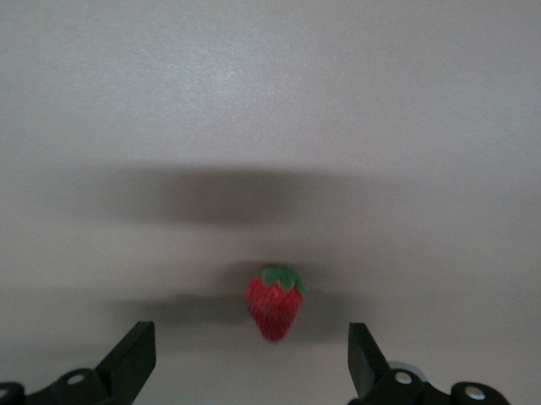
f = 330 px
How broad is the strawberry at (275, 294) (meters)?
about 0.030 m

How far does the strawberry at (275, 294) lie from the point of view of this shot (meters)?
about 0.173 m

